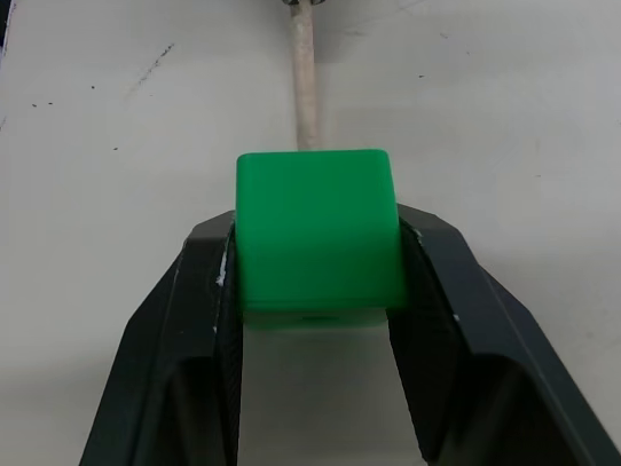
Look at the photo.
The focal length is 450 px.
Tell me the distance from the viewpoint to the green block. I need it in cm. Number only.
Answer:
7.5
Set the gripper width for the green block: how wide is it? I need it in cm. Number only.
Answer:
2.7
